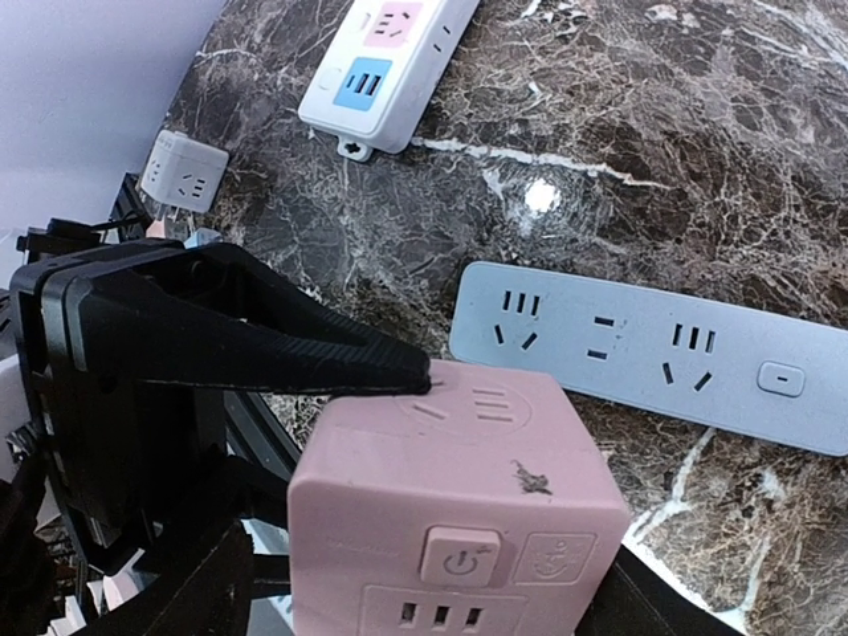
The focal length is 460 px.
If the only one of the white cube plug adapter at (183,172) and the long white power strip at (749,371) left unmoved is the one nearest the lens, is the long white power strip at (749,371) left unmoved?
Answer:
yes
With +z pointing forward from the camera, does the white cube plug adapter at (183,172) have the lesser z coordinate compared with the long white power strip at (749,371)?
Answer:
no
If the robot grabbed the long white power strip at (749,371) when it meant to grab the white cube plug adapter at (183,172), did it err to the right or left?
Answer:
right
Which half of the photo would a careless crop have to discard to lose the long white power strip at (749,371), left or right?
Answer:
right
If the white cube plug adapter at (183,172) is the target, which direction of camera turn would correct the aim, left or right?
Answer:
left
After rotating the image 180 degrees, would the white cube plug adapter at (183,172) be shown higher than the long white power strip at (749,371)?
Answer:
no
